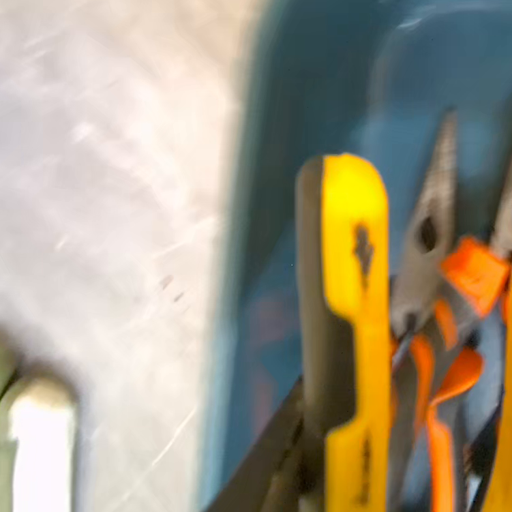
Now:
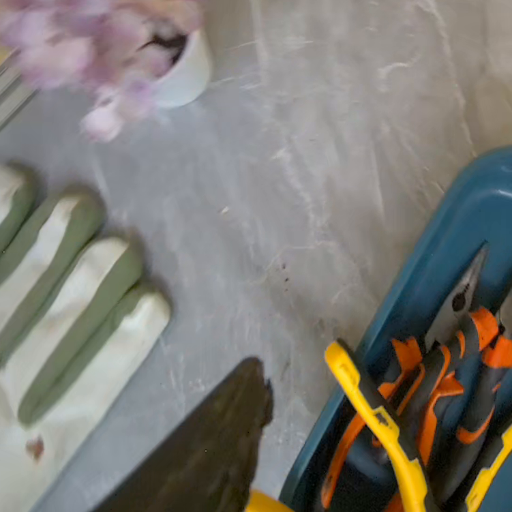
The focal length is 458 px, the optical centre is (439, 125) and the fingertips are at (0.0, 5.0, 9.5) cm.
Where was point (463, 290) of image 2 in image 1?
[429, 211]
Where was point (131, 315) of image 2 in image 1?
[12, 427]
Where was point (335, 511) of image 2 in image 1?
out of view
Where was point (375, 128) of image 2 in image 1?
[183, 13]
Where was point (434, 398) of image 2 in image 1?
[430, 413]
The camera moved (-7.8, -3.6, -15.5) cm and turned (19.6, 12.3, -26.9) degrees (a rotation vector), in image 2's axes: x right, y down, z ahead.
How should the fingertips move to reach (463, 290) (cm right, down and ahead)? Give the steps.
In image 1: (429, 211)
Lens distortion: small
Without the rotation = (429, 211) rotated by (-19.6, -12.3, 26.9) degrees = (237, 351)
Disparity in x = 237 − 463 = -226 px
Pixels from centre = 237 − 439 = -202 px
Depth = (focal length × move right − pixels from centre × move ahead) ÷ disparity = (458 × (-7.8) − (-202) × (-15.5)) ÷ (-226) = (-3572.4 − 3131) ÷ (-226) = -6703.4 ÷ (-226) = 29.7 cm
Right of the camera ≈ 1.5 cm
Down from the camera ≈ 10.0 cm
Offset = (right, down, depth) − fingertips = (1.5, 10.0, 29.7) − (0.0, 5.0, 9.5) = (1.5, 5.0, 20.2) cm
Between the fingers? no
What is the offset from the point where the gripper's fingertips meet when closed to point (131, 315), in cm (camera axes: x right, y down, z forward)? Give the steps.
In image 1: (12, 427)
Lens distortion: small
Without the rotation = (12, 427) rotated by (-19.6, -12.3, 26.9) degrees = (-667, 435)
Disparity in x = -667 − 131 = -798 px
Pixels from centre = -667 − 439 = -1106 px
Depth = (focal length × move right − pixels from centre × move ahead) ÷ disparity = (458 × (-7.8) − (-1106) × (-15.5)) ÷ (-798) = (-3572.4 − 17143) ÷ (-798) = -20715.4 ÷ (-798) = 26.0 cm
Right of the camera ≈ -17.6 cm
Down from the camera ≈ 10.2 cm
Offset = (right, down, depth) − fingertips = (-17.6, 10.2, 26.0) − (0.0, 5.0, 9.5) = (-17.6, 5.2, 16.5) cm
Between the fingers? no
